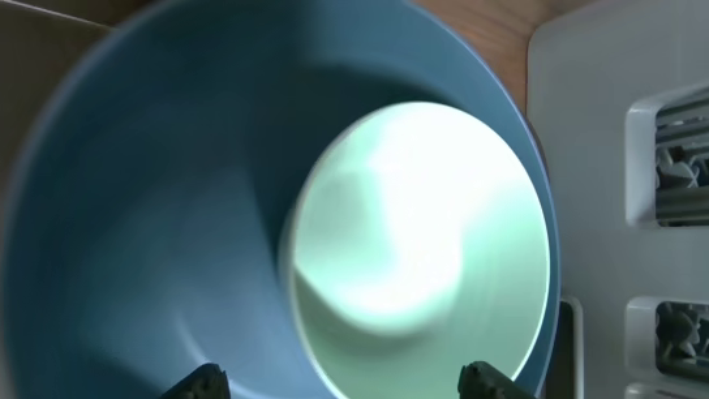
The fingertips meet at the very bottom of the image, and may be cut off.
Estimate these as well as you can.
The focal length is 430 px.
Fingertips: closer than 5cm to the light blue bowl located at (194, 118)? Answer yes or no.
No
